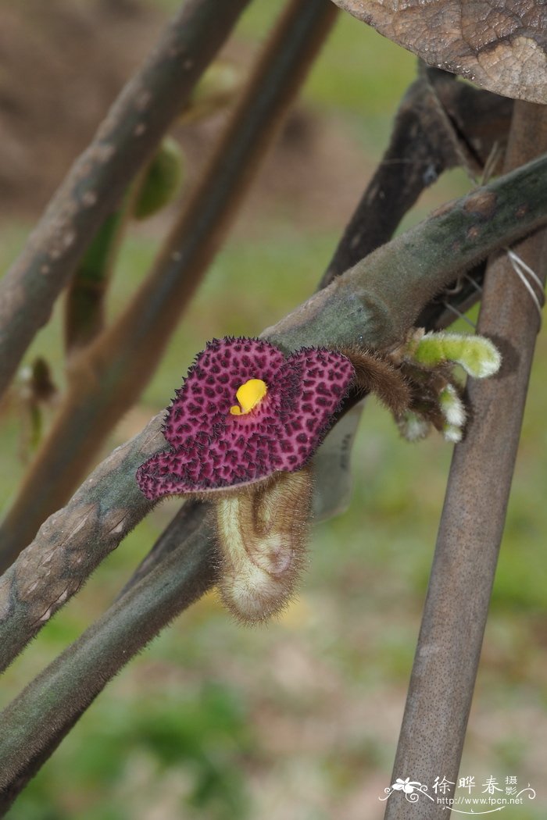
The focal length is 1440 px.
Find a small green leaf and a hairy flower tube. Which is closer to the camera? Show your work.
Small green leaf: pixel (160, 180), depth ≈ 40.3 cm
Hairy flower tube: pixel (252, 459), depth ≈ 23.8 cm
Compare the depths: 23.8 < 40.3
Closer: hairy flower tube
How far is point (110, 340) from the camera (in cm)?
37.8
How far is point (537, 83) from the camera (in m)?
0.23
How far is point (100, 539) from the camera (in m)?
0.24
